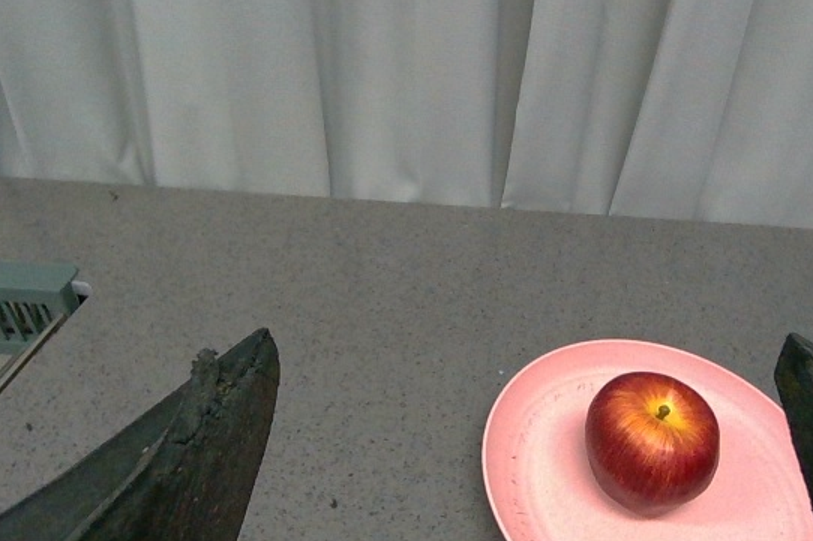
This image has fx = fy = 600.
If we cropped this photo down to only its right half, would the part of the plate @ (746,537) still be in it?
yes
Pulling the apple toward the side edge of the photo it's closest to: right or left?
right
